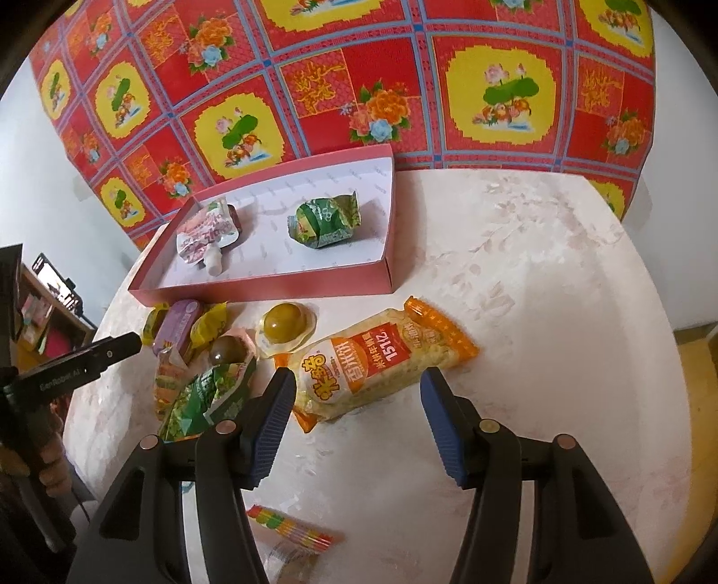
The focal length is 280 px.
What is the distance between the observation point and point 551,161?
22.5 cm

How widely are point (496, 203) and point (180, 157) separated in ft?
1.25

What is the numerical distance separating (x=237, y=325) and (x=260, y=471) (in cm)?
14.9

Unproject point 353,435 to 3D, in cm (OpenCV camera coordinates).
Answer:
(-0.3, 7.1, 13.2)

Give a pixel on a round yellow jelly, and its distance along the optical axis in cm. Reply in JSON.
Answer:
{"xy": [284, 321], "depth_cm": 16.8}

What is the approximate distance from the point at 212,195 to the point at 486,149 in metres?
0.34

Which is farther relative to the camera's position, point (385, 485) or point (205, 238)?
point (205, 238)

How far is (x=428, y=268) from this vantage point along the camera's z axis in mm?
186

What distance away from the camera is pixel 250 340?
0.586 ft

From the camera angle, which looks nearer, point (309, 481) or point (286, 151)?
point (309, 481)

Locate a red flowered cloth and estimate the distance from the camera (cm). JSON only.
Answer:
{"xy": [359, 89], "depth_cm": 21.0}

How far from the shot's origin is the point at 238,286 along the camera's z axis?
0.613 feet

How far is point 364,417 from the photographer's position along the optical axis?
0.14 m

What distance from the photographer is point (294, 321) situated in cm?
17.0

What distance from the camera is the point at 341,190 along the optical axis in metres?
0.27

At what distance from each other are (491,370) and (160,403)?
200mm

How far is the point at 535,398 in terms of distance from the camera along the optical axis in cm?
11.8

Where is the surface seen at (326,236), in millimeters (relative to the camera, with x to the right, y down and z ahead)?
(-25, -48, 202)

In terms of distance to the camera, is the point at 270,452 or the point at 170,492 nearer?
the point at 170,492
